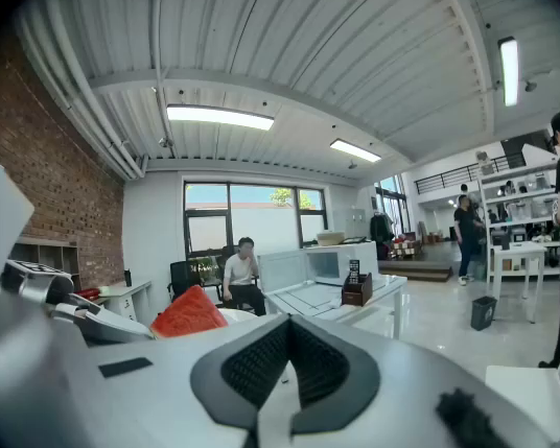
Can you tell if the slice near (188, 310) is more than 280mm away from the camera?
no
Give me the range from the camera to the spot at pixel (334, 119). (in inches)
73.5in, roughly.
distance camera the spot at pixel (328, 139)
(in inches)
About 103.8in.
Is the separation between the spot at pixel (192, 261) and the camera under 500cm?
yes
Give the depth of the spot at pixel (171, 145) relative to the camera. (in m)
It's 1.818m away.
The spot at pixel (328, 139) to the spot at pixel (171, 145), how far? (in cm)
Somewhere around 250.0cm.
